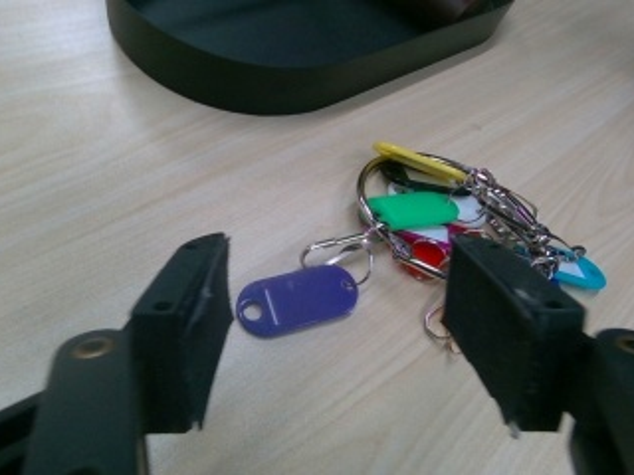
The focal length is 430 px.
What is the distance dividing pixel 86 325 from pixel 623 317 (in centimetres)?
23.0

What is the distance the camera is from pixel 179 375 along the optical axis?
0.071 metres

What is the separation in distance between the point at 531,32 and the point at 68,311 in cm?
36.3

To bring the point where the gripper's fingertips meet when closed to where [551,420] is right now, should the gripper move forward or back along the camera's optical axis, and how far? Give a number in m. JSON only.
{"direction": "back", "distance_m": 0.040}

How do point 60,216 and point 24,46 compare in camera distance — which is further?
point 24,46

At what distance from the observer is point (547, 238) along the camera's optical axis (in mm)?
193

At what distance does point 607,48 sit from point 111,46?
37.1cm

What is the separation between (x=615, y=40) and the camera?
0.366 m

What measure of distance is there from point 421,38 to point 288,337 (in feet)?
0.588

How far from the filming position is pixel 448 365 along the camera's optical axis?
0.557 feet

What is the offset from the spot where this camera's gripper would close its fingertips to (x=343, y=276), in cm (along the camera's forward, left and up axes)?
(5.7, -0.6, -0.8)

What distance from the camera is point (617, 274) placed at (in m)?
0.220

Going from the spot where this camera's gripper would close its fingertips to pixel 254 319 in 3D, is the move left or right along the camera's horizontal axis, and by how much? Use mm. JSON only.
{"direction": "left", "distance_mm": 27}

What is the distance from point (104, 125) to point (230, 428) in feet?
0.450

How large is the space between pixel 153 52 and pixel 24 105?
0.197 ft

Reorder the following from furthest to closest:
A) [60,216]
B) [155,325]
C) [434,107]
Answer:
[434,107] > [60,216] > [155,325]

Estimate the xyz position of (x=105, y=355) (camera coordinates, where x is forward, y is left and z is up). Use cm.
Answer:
(6.5, 3.3, -1.8)

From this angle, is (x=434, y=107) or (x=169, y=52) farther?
(x=434, y=107)

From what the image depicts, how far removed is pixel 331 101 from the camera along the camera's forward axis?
0.227 meters

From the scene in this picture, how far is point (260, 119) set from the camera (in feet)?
0.692

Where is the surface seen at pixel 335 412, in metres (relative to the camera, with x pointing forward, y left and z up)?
(0.149, -0.006, -0.061)

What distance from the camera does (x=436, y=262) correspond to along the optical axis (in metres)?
0.182

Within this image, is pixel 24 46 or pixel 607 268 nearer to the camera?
pixel 24 46

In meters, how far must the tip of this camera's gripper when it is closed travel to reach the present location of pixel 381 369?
0.066

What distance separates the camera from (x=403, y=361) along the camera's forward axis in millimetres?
165

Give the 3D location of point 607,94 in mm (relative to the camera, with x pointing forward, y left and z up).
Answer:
(315, -207, 103)

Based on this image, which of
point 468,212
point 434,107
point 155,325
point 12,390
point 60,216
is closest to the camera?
point 155,325
